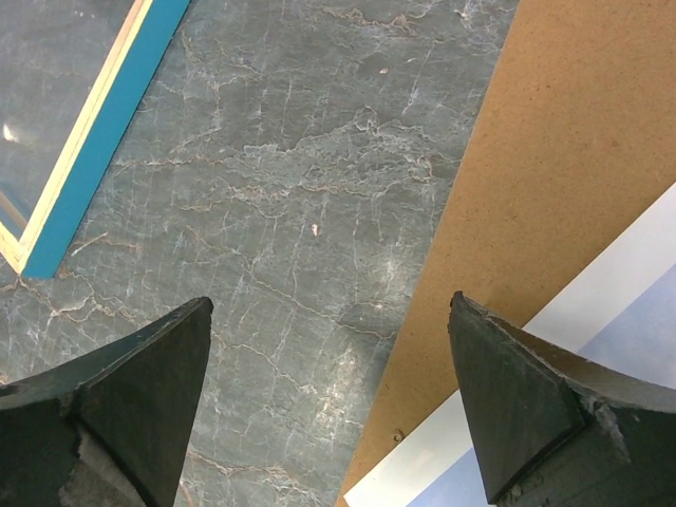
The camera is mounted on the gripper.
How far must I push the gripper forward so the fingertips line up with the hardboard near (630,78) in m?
Around 0.058 m
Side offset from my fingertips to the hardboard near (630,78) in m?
Right: 0.099 m
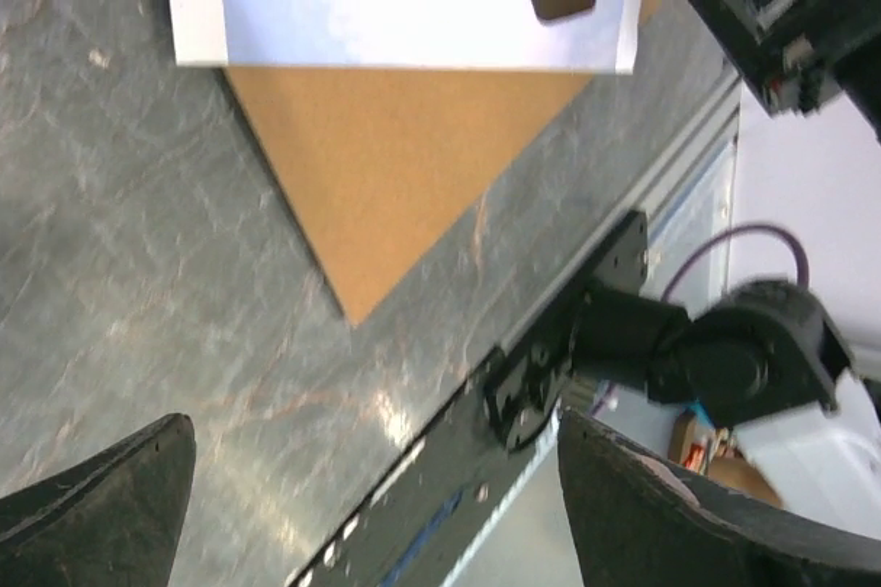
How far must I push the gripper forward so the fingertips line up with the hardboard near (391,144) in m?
Around 0.146 m
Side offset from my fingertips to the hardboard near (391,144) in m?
Right: 0.007 m
